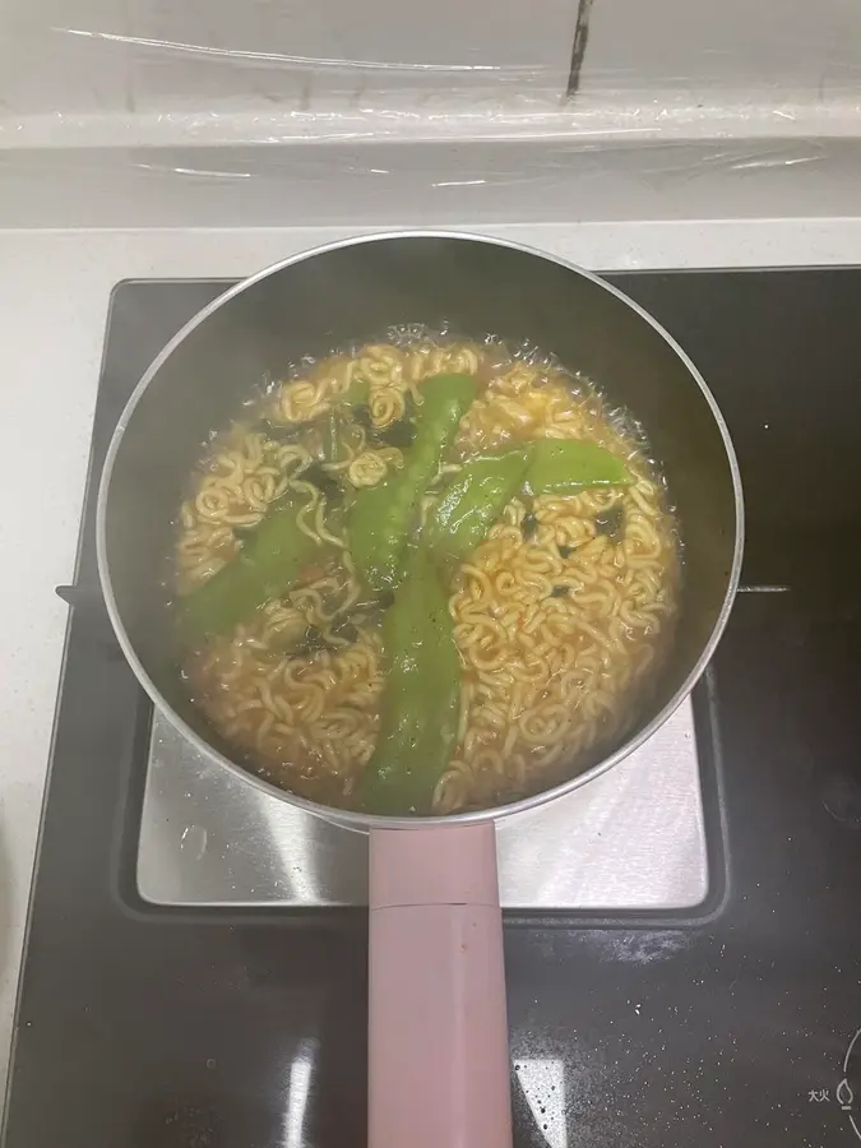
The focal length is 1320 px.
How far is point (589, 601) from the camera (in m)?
0.462
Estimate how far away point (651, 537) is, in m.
0.469
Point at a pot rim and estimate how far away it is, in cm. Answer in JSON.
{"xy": [422, 820], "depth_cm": 35.9}
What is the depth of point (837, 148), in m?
0.517
